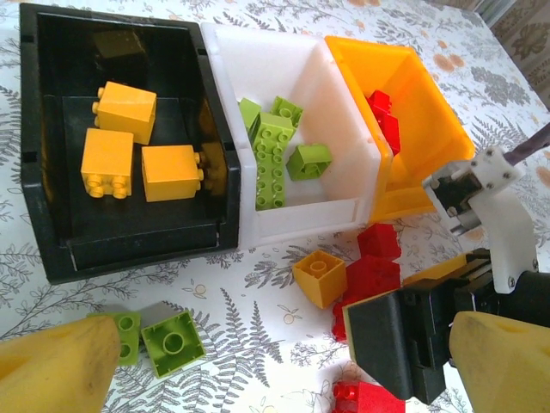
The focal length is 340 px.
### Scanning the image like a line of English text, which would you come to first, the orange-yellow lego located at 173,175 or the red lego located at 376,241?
the orange-yellow lego

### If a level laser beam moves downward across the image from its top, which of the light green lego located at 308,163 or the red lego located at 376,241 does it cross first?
the light green lego

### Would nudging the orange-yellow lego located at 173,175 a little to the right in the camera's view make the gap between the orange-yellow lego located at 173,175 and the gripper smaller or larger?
smaller

